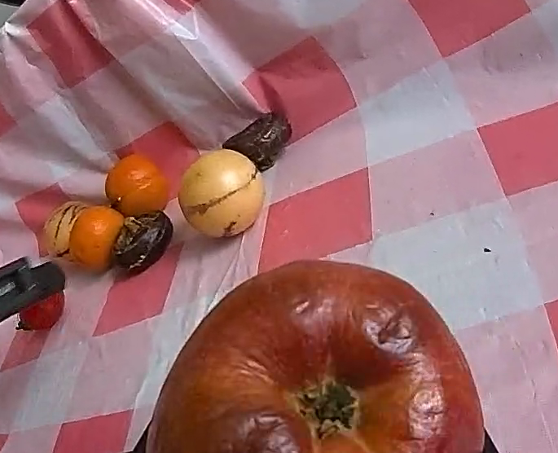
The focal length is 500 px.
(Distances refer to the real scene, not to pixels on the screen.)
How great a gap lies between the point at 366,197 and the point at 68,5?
216mm

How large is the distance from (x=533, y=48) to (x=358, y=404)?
0.226 metres

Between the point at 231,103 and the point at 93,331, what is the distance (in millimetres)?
161

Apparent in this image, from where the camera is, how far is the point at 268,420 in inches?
2.67

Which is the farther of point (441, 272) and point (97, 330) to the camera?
point (97, 330)

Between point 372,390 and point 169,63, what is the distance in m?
0.261

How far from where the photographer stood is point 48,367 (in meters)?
0.276

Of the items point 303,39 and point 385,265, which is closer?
point 385,265

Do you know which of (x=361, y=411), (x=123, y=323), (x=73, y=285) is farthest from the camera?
(x=73, y=285)

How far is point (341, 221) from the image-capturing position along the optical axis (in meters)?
0.223

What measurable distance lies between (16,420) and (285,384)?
0.836 feet

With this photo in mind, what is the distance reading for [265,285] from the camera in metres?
0.082

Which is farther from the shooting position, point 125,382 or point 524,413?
point 125,382

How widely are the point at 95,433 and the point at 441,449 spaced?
0.186 meters

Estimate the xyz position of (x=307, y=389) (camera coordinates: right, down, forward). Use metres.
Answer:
(0.004, 0.025, 0.073)

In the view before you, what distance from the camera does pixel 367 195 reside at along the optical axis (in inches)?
8.99

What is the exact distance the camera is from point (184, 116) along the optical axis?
0.318 m

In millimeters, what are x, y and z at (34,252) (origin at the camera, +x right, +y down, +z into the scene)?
(-209, 17, 394)

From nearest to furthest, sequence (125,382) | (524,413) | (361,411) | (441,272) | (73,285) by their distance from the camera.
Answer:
(361,411) < (524,413) < (441,272) < (125,382) < (73,285)

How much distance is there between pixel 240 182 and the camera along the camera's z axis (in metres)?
0.242

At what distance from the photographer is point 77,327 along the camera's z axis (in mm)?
288

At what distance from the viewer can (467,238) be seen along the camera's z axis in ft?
0.579

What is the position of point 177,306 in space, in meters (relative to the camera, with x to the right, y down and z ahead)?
(-0.051, 0.039, 0.244)
